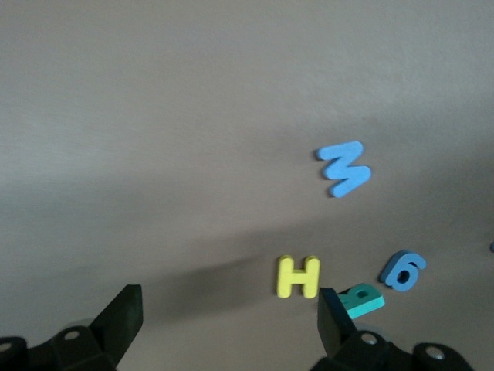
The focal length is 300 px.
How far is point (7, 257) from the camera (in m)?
0.210
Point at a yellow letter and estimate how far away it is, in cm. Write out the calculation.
Location: (306, 277)
Endpoints: (278, 276), (318, 277)
Span in pixels = √((318 − 278)² + (277 − 276)²) = 40 px
True span ≈ 3.1 cm
Distance = focal length × true span / span in pixels = 300 × 3.1 / 40 = 23.2 cm
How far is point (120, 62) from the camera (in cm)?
19.9
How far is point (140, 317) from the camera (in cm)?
14.9
